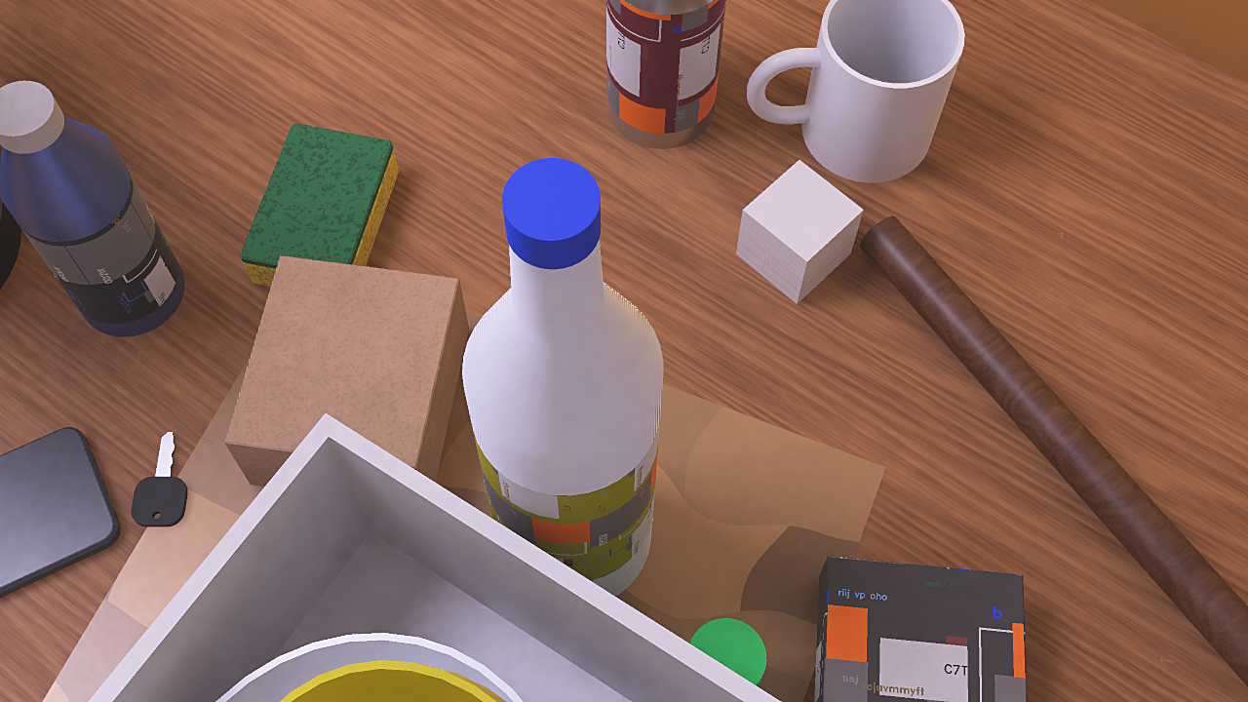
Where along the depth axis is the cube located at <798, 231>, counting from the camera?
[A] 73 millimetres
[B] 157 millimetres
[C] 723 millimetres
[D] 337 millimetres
[C]
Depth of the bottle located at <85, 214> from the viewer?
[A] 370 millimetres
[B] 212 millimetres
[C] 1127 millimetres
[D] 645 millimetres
[D]
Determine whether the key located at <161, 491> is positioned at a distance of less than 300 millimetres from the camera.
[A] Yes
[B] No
[B]
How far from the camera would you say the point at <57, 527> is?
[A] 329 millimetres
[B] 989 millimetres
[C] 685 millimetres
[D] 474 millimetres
[C]
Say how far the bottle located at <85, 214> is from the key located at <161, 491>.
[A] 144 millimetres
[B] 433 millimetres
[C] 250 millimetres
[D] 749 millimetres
[A]
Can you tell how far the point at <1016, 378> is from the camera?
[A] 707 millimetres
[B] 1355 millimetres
[A]
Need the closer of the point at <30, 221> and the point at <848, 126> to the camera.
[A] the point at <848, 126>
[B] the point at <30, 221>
[B]
